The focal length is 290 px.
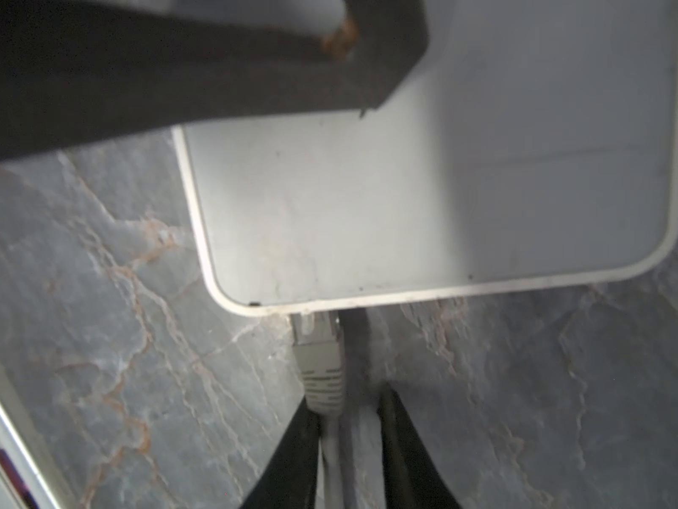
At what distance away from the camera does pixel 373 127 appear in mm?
70

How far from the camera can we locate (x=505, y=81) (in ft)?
0.216

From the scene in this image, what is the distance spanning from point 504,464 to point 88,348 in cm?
15.1

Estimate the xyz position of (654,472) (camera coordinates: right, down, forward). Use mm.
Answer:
(104, 67, 92)

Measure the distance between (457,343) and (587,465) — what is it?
2.38 inches

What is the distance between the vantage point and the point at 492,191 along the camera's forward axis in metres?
0.072

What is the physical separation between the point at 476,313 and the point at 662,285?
0.052 m

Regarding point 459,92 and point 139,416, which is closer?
point 459,92

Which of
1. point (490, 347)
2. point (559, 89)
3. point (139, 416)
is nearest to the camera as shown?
point (559, 89)

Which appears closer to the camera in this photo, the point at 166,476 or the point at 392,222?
the point at 392,222

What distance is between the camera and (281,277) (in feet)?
0.276

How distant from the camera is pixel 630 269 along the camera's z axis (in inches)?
2.84

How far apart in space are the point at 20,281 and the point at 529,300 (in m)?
0.169

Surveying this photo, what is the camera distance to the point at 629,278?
0.079 m

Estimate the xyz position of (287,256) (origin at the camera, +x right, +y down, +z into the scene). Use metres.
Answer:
(-0.014, 0.000, 0.082)

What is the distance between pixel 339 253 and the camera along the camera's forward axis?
0.262ft

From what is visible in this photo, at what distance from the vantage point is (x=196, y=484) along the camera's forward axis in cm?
11.5
